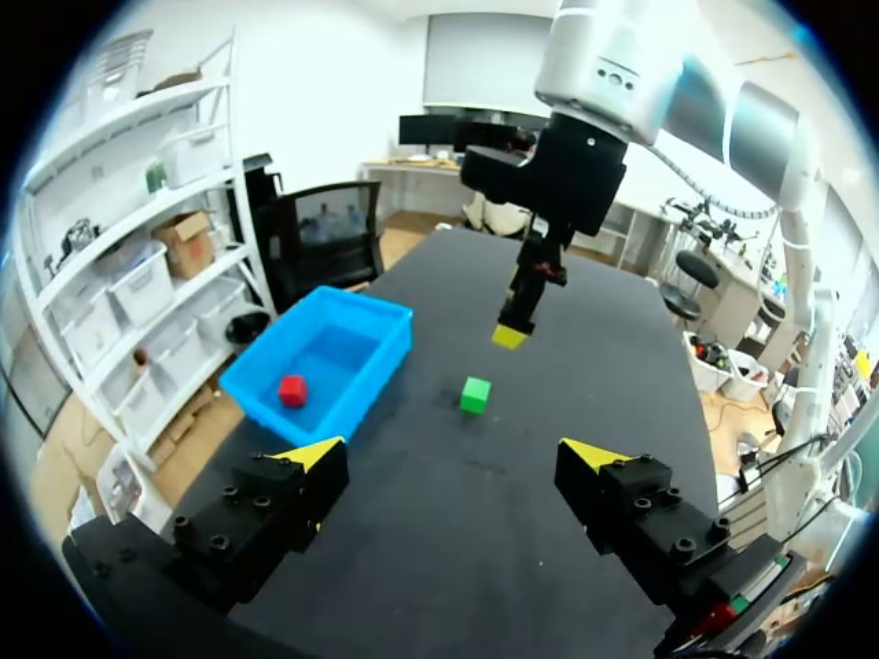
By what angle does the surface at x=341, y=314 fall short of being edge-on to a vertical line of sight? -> ~0 degrees.
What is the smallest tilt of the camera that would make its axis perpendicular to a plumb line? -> ~39 degrees.
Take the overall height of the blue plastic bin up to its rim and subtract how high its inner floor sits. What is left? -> ~6.8 centimetres.
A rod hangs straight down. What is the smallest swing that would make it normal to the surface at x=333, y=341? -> ~2 degrees.
